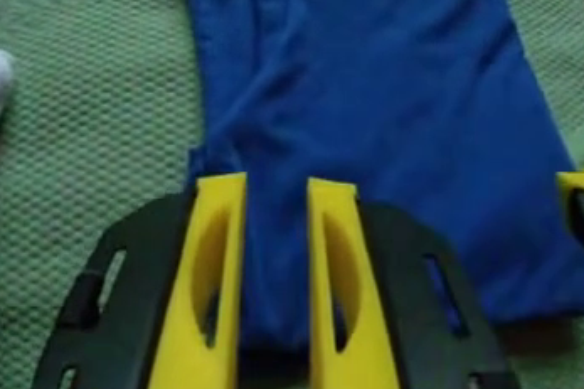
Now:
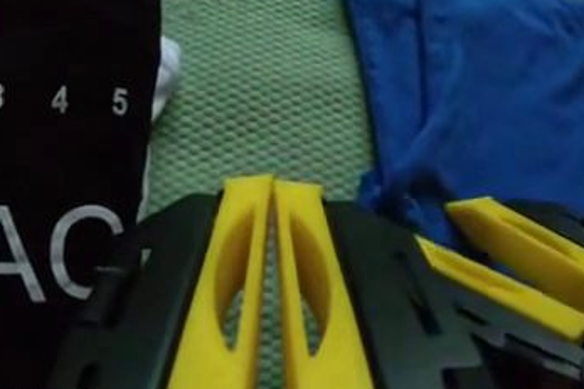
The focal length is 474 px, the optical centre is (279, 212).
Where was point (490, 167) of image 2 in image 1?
[342, 121]
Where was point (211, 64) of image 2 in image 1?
[47, 65]
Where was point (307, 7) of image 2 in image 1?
out of view
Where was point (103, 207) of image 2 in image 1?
out of view
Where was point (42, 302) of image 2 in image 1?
out of view
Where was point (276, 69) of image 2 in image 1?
[110, 59]
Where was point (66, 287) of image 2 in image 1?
out of view
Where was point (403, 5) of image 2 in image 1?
out of view
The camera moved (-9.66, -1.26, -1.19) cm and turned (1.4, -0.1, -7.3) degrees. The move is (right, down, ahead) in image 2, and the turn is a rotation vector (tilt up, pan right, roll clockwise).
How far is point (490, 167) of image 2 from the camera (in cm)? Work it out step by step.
Match in image 1: (342, 121)
Lens distortion: too large to triangulate
Depth by eye ≈ 29.7 cm
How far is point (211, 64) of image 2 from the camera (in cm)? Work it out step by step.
Match in image 1: (47, 65)
Lens distortion: too large to triangulate
Depth by eye ≈ 30.3 cm
